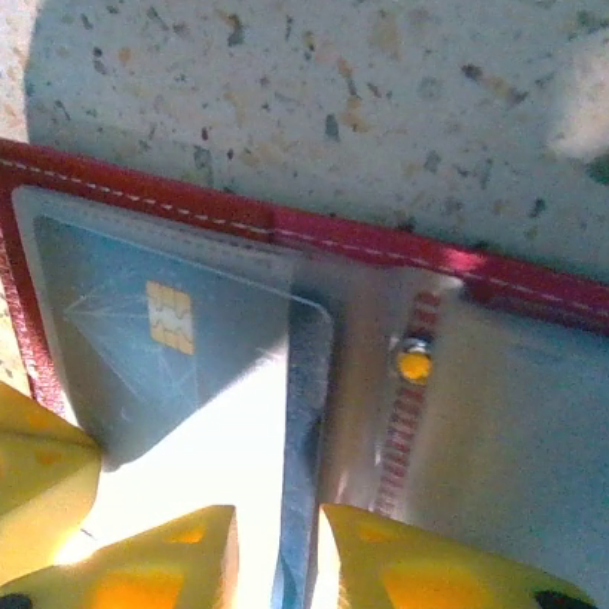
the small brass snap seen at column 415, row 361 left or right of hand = right
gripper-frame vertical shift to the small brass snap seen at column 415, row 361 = 3.6 cm up
